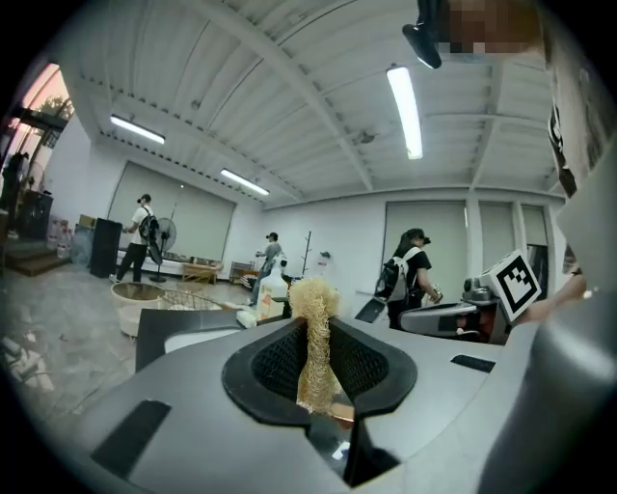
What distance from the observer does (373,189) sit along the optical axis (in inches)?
111.35

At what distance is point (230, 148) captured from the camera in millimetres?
2296

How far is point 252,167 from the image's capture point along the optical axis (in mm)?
2747

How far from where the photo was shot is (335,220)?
3407mm

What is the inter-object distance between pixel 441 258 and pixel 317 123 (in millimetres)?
3005

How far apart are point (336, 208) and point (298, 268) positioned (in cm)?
176.9

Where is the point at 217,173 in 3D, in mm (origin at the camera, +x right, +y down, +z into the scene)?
(-2582, -1950, 3262)

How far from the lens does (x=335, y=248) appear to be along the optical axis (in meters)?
3.246

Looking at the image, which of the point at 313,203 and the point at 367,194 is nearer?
the point at 367,194

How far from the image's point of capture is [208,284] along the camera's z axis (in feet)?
10.896

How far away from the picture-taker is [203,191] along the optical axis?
3548 mm

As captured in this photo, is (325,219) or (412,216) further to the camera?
(325,219)

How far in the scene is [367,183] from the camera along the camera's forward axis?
8.682 feet

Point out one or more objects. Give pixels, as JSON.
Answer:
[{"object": "scourer", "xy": [310, 294]}]

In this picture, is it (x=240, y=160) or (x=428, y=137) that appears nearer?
(x=428, y=137)

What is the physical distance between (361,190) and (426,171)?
1.372 metres

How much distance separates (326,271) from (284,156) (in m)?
2.508

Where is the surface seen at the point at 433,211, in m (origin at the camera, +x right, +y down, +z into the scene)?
(2.336, -0.670, 2.360)
